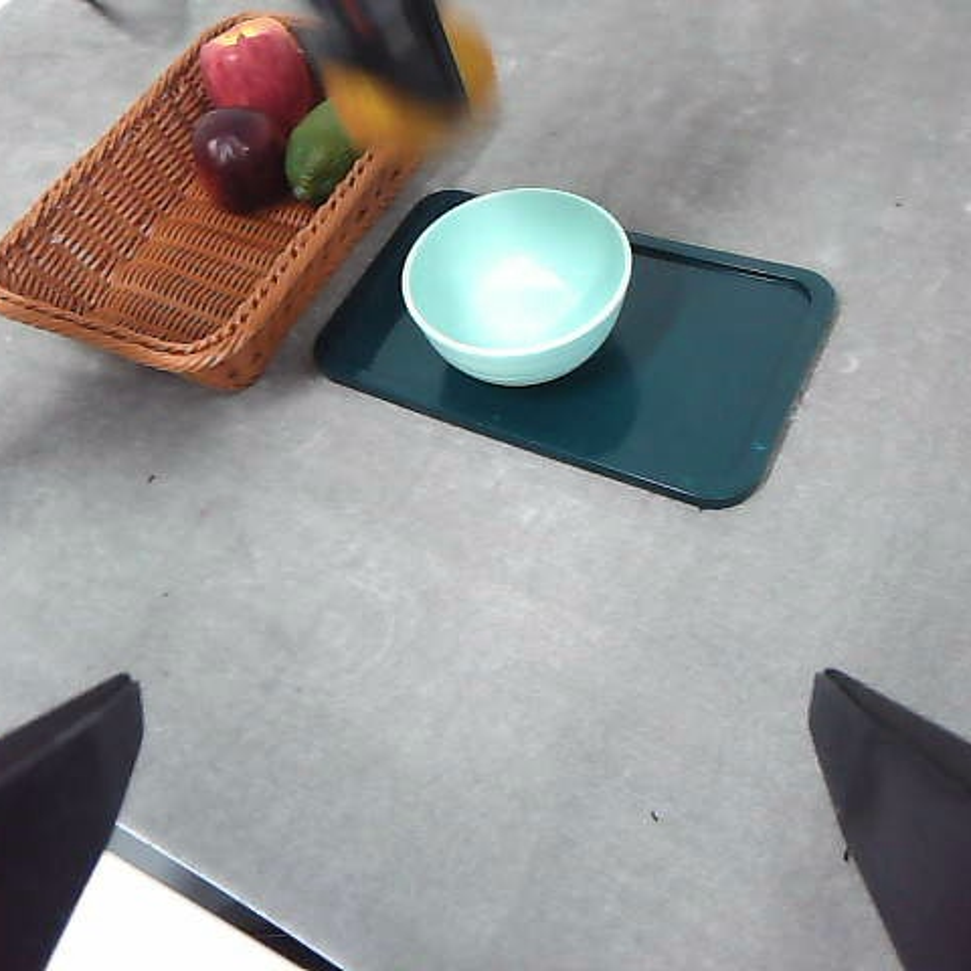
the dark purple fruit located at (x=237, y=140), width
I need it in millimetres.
55

